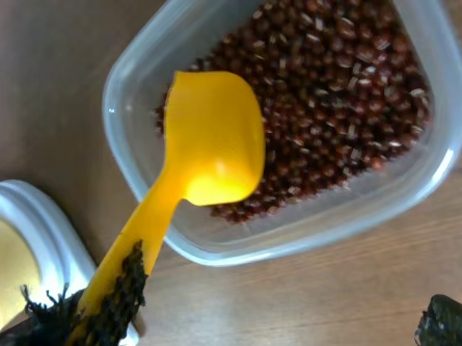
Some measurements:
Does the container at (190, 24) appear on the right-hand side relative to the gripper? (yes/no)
no
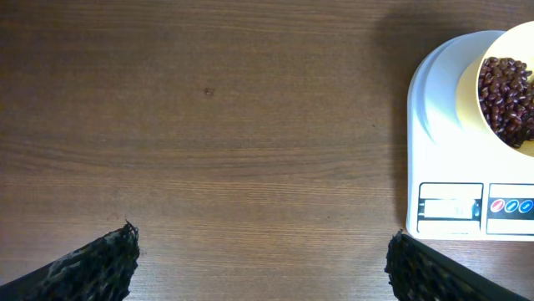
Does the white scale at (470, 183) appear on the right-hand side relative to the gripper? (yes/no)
yes
